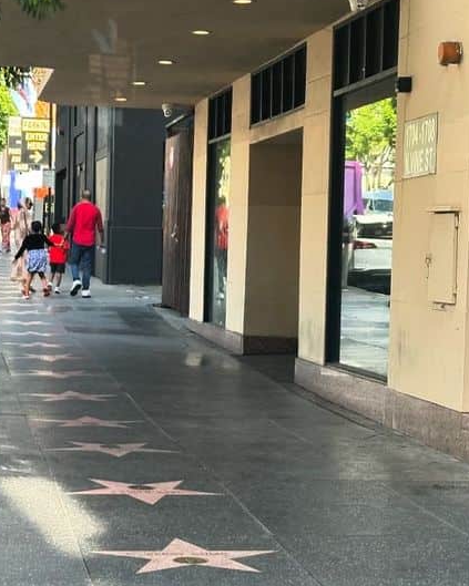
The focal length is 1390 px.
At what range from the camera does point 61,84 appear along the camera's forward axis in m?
19.3

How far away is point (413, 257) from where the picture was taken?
36.9 ft

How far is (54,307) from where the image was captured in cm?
2366

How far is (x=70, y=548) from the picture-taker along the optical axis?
6.81 m

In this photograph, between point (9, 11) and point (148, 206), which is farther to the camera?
point (148, 206)

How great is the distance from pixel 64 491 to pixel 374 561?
7.45 feet

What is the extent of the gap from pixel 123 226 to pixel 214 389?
18.1 metres

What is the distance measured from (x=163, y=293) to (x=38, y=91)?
5.01 m

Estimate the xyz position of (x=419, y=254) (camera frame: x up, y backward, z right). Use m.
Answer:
(0.31, -11.09, 1.47)

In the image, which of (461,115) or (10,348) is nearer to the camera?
(461,115)

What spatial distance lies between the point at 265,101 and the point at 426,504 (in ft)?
30.4

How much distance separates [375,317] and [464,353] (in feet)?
8.37

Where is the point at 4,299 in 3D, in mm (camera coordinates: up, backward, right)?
(-120, -24965, -4146)

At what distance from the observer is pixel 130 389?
1350cm

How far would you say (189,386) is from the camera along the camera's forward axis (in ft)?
46.0

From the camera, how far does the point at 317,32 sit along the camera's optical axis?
1428cm

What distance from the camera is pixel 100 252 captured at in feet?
110

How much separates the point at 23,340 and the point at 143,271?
14.3 metres

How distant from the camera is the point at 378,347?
12398 mm

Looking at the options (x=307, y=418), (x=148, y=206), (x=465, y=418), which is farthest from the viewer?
(x=148, y=206)

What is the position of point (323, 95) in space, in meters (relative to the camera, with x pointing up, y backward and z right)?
(1.99, -14.10, 0.89)

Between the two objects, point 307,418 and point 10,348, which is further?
point 10,348

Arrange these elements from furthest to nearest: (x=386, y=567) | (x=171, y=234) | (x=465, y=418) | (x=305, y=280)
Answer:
(x=171, y=234) → (x=305, y=280) → (x=465, y=418) → (x=386, y=567)
